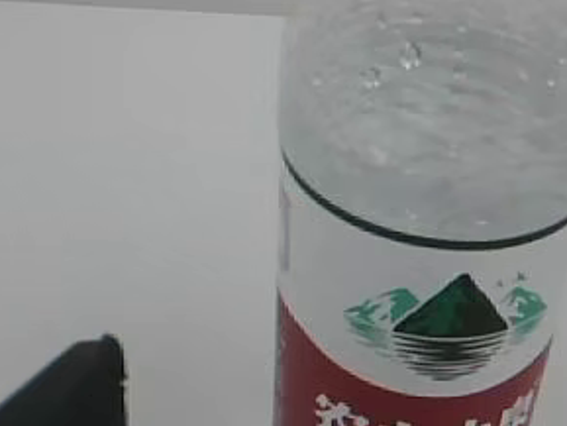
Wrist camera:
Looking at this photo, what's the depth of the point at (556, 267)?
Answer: 18.1 cm
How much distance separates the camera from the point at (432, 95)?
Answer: 15.6 cm
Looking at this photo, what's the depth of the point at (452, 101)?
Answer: 15.7 cm
